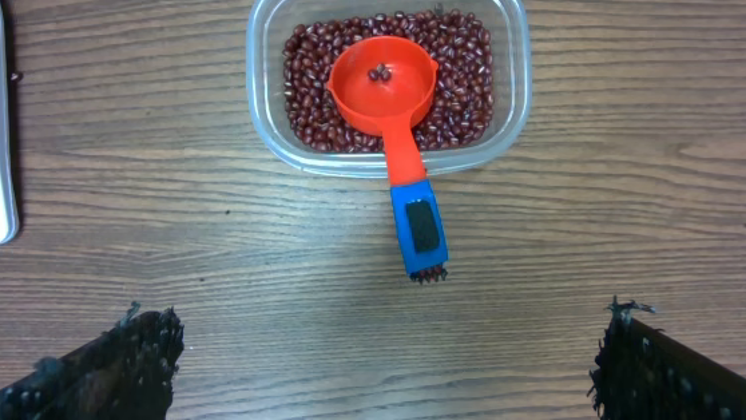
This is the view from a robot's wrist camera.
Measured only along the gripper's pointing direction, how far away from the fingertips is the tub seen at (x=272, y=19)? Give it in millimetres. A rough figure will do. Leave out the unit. 189
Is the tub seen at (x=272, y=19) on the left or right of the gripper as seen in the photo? left
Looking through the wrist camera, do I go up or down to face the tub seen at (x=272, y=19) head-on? up
